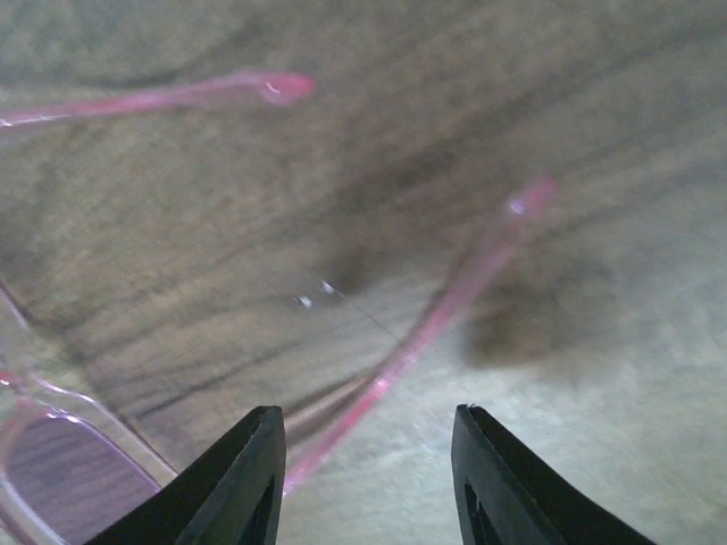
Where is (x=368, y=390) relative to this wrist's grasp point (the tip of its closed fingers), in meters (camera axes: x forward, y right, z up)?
(0.025, 0.000, 0.002)

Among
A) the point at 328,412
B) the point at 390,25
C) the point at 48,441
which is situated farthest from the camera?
the point at 48,441

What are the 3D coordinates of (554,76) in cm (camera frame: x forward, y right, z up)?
(8.5, 3.8, 3.8)

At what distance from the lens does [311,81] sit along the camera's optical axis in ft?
0.325

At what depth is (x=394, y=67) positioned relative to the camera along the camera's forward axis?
93 millimetres

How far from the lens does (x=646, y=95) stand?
0.269 feet

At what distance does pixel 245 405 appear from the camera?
0.135m

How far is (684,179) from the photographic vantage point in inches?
3.32

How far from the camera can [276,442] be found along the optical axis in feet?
0.309

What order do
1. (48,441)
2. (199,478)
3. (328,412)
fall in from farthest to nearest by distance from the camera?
(48,441)
(328,412)
(199,478)

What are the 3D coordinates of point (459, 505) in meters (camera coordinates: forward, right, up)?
(0.095, 0.021, -0.051)

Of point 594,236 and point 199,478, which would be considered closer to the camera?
point 199,478

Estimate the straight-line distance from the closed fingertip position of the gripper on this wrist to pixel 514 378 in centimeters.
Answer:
3.8

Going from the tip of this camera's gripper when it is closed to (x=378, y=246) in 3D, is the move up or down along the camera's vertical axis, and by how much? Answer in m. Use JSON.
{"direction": "up", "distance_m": 0.041}

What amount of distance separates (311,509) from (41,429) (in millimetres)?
113

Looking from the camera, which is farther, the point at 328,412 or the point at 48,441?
the point at 48,441

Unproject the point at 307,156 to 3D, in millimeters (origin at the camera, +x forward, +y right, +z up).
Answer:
(105, -13, 28)

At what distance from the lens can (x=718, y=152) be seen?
0.082 m

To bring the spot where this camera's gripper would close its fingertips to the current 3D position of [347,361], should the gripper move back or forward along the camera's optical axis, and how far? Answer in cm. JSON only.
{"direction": "forward", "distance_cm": 2.4}

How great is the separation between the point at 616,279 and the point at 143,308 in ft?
0.420

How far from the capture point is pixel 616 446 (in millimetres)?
105

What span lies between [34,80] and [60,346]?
8.6 cm

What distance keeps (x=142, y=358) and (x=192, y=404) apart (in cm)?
2.2

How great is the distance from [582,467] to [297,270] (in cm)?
8.7

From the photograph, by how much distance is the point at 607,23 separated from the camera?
0.263ft

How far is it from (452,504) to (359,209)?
0.285 ft
